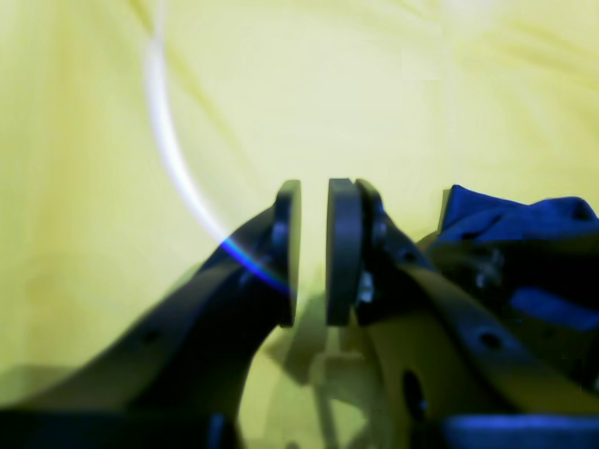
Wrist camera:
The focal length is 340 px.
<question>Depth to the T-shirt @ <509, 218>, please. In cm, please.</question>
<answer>23.6 cm.</answer>
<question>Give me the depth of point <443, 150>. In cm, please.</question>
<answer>25.4 cm.</answer>
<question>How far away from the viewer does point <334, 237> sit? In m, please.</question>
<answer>0.094 m.</answer>
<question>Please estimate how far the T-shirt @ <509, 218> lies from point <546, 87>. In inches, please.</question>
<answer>6.2 in.</answer>
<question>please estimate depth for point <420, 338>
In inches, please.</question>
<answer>2.9 in.</answer>
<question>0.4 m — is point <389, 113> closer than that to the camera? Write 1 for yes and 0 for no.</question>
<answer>1</answer>
